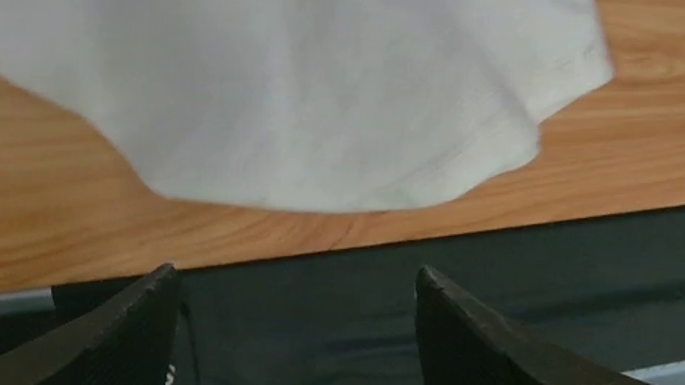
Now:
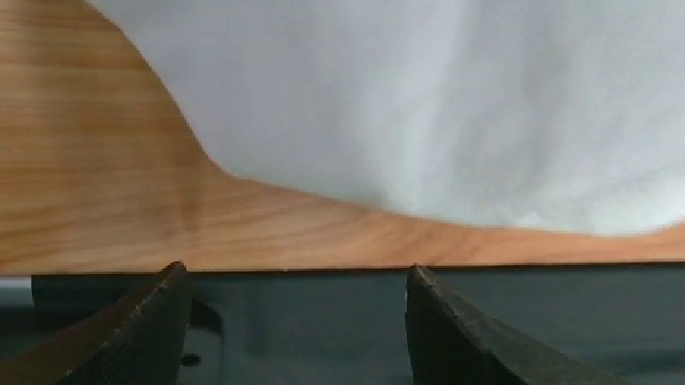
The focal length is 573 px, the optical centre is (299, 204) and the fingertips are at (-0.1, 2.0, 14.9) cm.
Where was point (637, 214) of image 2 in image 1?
[437, 189]
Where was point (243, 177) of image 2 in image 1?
[173, 198]
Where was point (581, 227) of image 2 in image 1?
[408, 204]
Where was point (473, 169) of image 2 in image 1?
[325, 173]
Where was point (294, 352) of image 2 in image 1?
[249, 327]
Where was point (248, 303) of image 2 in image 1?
[209, 292]
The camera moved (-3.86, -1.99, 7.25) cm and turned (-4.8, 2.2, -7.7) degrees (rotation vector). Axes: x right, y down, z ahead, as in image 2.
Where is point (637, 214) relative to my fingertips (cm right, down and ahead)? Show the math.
Same point in image 1: (437, 189)
Lens distortion: small
With the camera's turn undone = (437, 189) rotated by (4.8, -2.2, 7.7) degrees = (418, 158)
Disparity in x = 418 - 637 = -219 px
Pixels from centre = 418 - 299 = 119 px
Depth = (focal length * move right - pixels from centre * move ahead) / disparity = (573 * (-3.86) - 119 * 7.25) / (-219) = (-2211.78 - 862.75) / (-219) = -3074.53 / (-219) = 14.0 cm
Right of the camera = (x - centre x) * depth / focal length = (637 - 299) * 14.0 / 573 = 8.3 cm
Down from the camera = (y - centre y) * depth / focal length = (214 - 204) * 14.0 / 573 = 0.2 cm
From the fingertips = (right, down, depth) - fingertips = (8.3, 0.2, 14.0) - (-0.1, 2.0, 14.9) = (8.4, -1.8, -0.9) cm
If I closed now, would that point be between the fingertips? no
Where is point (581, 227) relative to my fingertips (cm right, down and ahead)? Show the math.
Same point in image 1: (408, 204)
Lens distortion: small
With the camera's turn undone = (408, 204) rotated by (4.8, -2.2, 7.7) degrees = (388, 169)
Disparity in x = 388 - 581 = -193 px
Pixels from centre = 388 - 299 = 89 px
Depth = (focal length * move right - pixels from centre * move ahead) / disparity = (573 * (-3.86) - 89 * 7.25) / (-193) = (-2211.78 - 645.25) / (-193) = -2857.03 / (-193) = 14.8 cm
Right of the camera = (x - centre x) * depth / focal length = (581 - 299) * 14.8 / 573 = 7.3 cm
Down from the camera = (y - centre y) * depth / focal length = (227 - 204) * 14.8 / 573 = 0.6 cm
From the fingertips = (right, down, depth) - fingertips = (7.3, 0.6, 14.8) - (-0.1, 2.0, 14.9) = (7.4, -1.4, -0.1) cm
If I closed now, would that point be between the fingertips? no
